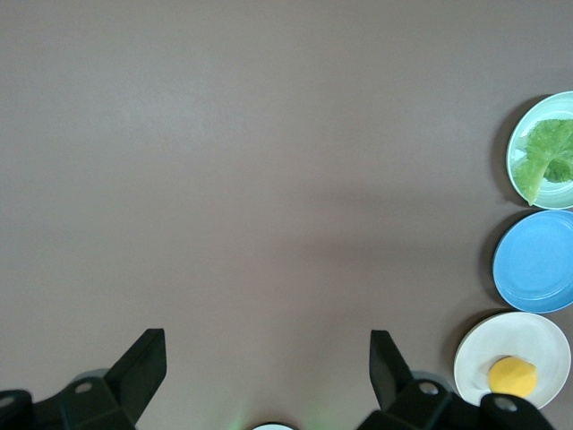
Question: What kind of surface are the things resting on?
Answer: A plain, smooth greyish surface

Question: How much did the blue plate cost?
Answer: Can't tell from the photo

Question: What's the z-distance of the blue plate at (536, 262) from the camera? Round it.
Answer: 64 cm

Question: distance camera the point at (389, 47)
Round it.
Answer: 57 cm

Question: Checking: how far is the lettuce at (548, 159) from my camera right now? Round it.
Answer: 59 cm

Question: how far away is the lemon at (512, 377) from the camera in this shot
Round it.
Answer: 66 cm

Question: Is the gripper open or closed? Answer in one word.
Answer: Open

